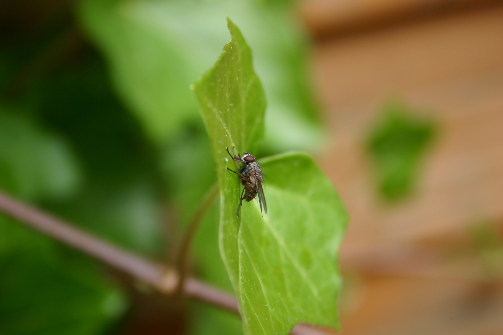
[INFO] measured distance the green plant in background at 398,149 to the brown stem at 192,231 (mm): 95
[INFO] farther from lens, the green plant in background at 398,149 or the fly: green plant in background
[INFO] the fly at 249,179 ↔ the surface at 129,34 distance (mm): 61
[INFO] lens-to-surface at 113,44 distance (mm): 113
